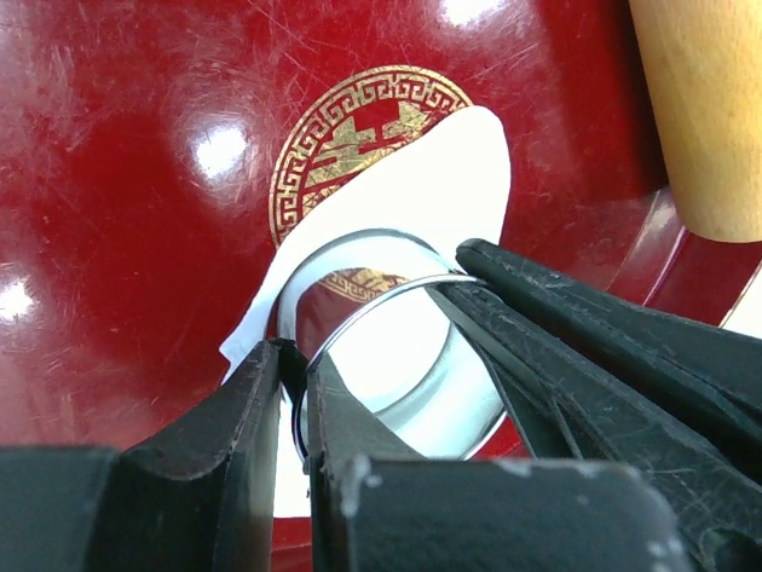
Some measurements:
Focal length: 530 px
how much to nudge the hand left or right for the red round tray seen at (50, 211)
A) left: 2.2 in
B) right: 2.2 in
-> A
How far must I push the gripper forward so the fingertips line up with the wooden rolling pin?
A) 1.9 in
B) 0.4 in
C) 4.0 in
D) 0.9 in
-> A
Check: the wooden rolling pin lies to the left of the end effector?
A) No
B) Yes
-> A
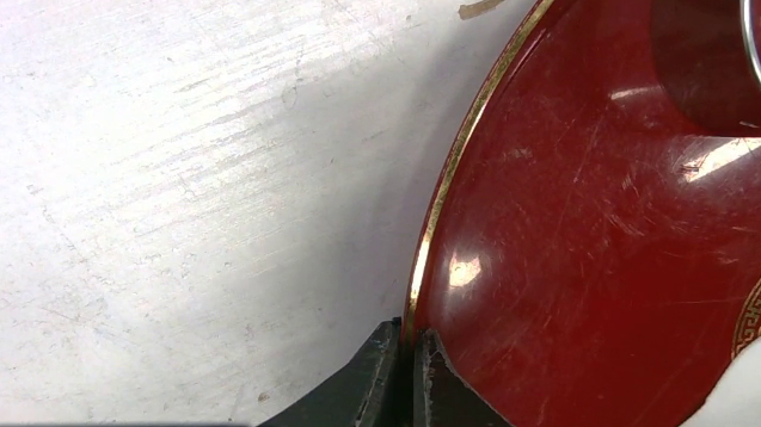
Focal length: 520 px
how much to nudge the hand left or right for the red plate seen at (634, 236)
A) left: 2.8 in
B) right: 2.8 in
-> B
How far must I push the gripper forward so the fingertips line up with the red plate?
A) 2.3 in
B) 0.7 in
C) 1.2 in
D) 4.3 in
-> C
